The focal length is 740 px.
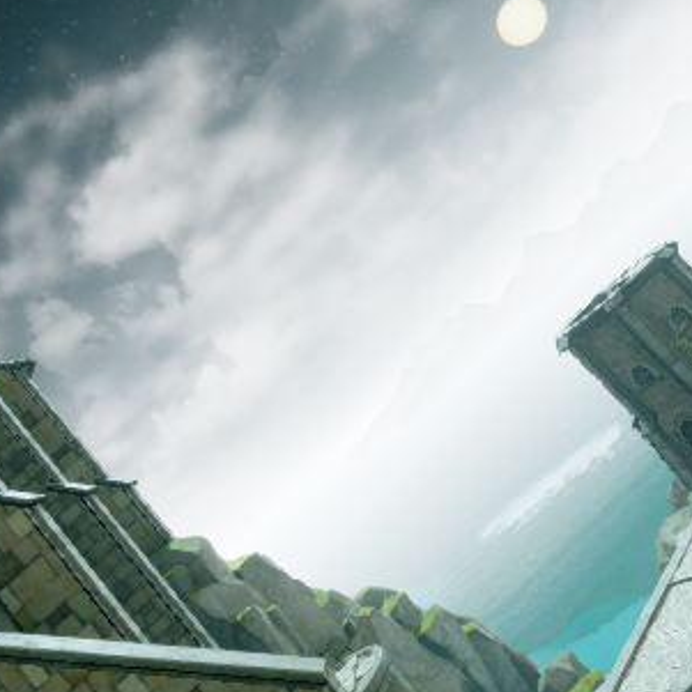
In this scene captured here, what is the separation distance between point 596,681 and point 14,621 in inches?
857

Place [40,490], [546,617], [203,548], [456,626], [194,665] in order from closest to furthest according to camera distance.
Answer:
[194,665] < [40,490] < [203,548] < [456,626] < [546,617]

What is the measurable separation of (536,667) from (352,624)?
11969mm

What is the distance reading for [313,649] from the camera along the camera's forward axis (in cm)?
2692

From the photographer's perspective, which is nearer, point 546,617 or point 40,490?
point 40,490

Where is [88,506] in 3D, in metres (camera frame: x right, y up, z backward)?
(-8.24, -5.10, -22.91)

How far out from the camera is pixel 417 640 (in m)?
30.6

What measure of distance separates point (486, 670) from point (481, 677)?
0.96 metres

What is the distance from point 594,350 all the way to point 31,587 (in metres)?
27.1

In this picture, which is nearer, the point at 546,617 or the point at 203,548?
the point at 203,548

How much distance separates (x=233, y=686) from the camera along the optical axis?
1424 cm

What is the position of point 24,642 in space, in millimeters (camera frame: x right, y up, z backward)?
(-6537, -5980, -14542)

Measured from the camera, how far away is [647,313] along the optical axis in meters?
34.2

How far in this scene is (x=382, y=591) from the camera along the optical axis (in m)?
33.3

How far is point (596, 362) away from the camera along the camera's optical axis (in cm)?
3587

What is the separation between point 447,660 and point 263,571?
8648 mm

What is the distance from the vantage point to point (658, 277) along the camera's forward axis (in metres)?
34.5

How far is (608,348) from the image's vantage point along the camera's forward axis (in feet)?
116

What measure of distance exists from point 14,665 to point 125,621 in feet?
14.5

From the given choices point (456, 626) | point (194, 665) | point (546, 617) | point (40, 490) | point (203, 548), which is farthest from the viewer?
point (546, 617)

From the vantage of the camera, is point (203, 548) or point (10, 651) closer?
point (10, 651)

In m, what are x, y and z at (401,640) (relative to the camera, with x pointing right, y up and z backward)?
(2.09, -11.89, -30.19)

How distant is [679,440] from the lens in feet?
115
